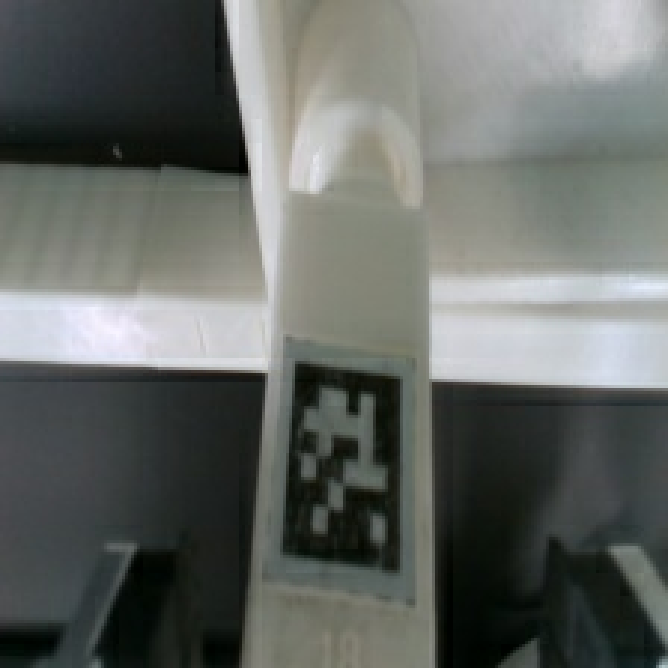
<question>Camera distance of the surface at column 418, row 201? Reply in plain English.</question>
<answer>In this image, the depth of the surface at column 418, row 201 is roughly 0.114 m.</answer>
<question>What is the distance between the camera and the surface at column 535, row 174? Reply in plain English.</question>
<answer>The image puts the surface at column 535, row 174 at a depth of 0.145 m.</answer>
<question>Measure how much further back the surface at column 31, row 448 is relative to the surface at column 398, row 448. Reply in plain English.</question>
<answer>Taking the surface at column 398, row 448 as the reference, the surface at column 31, row 448 is farther away by 0.158 m.</answer>
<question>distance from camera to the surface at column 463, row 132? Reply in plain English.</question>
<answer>In camera coordinates, the surface at column 463, row 132 has a depth of 0.140 m.</answer>
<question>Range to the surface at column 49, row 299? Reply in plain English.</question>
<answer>The image puts the surface at column 49, row 299 at a depth of 0.135 m.</answer>
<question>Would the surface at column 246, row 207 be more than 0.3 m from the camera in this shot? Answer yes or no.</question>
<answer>no</answer>
